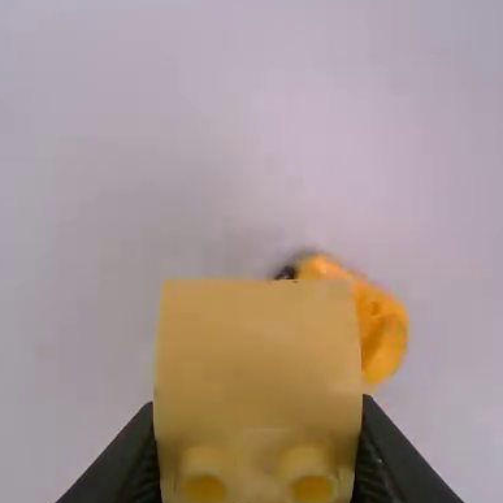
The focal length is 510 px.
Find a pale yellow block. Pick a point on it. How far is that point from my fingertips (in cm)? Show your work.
Where the fingertips would meet: at (256, 427), depth ≈ 9.5 cm
Pale yellow block: at (259, 387), depth ≈ 7.9 cm
Ahead = object depth − fingertip depth = 7.9 − 9.5 = -1.6 cm
Right of the fingertips ≈ 0.0 cm
Down from the fingertips ≈ -1.2 cm
Total distance = √(ahead² + right² + down²) = √((-1.6)² + 0.0² + (-1.2)²) = 2.0 cm
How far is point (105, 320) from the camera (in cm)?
23.3
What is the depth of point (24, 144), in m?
0.221
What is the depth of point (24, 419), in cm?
23.6
